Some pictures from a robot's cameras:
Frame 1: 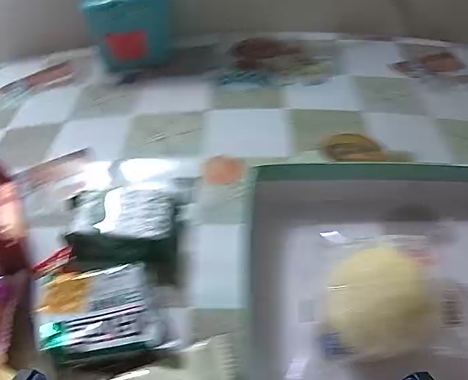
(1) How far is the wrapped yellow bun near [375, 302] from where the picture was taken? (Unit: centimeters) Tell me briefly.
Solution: Depth: 18.1 centimetres.
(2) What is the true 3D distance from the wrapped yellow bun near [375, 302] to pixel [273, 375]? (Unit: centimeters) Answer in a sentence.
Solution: My estimate is 6.3 centimetres.
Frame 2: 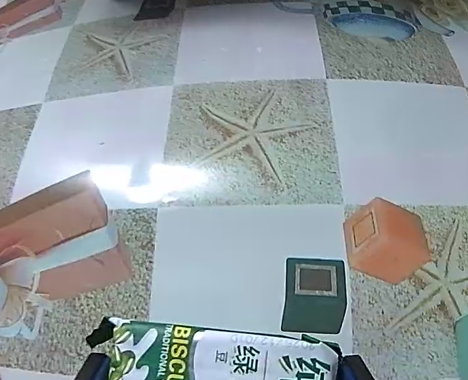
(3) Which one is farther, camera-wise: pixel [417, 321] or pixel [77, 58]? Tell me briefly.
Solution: Pixel [77, 58], I'd say.
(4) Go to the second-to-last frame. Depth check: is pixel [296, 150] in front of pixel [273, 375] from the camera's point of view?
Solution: No.
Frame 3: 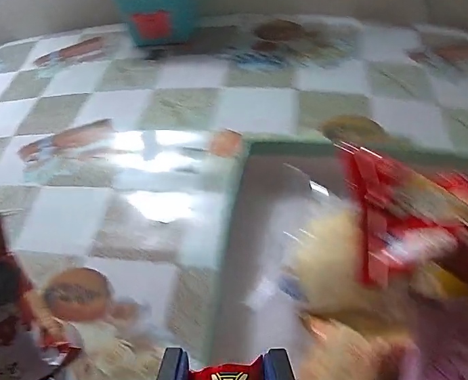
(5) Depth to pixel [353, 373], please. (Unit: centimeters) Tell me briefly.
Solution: Somewhere near 16.3 centimetres.
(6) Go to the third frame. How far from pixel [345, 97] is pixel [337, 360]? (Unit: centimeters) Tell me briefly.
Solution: Around 24.1 centimetres.
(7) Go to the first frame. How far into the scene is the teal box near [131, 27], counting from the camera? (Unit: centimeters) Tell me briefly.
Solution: Maybe 36.3 centimetres.
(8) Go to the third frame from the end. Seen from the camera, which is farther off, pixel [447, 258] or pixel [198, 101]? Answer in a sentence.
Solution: Pixel [198, 101] is further.
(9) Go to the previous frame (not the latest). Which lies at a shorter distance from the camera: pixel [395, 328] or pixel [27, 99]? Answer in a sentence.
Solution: Pixel [395, 328] sits closer.
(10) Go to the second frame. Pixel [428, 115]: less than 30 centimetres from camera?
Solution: Yes.
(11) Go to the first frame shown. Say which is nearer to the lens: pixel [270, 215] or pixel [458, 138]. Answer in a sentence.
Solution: Pixel [270, 215] is closer.
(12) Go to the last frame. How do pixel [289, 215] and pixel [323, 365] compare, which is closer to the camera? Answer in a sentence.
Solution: I'd say pixel [323, 365].
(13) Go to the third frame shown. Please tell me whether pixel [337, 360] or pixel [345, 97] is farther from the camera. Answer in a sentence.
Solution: The farther one is pixel [345, 97].
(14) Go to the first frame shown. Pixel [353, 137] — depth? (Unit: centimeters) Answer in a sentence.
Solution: It's about 31.7 centimetres away.
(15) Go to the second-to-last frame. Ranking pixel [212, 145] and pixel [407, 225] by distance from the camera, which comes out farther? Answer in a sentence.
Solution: Pixel [212, 145] is more distant.
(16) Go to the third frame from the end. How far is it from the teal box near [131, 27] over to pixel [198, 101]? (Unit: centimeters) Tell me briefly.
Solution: roughly 10.0 centimetres
